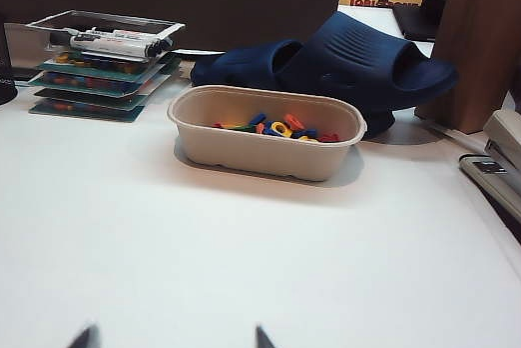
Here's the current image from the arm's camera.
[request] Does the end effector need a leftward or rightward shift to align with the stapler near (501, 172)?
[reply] right
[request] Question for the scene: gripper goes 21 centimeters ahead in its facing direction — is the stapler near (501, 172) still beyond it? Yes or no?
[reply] Yes.
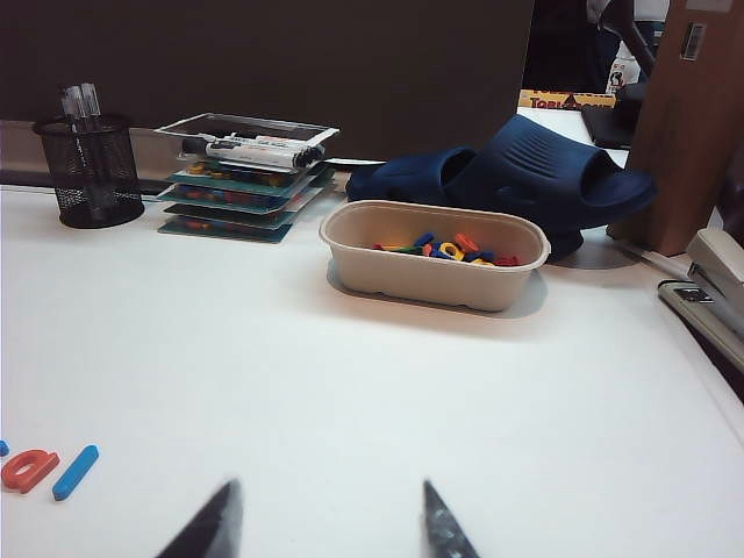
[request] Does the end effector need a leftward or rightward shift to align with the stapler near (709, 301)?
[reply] right
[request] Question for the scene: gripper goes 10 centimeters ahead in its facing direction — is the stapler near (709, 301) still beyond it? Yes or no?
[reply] Yes.
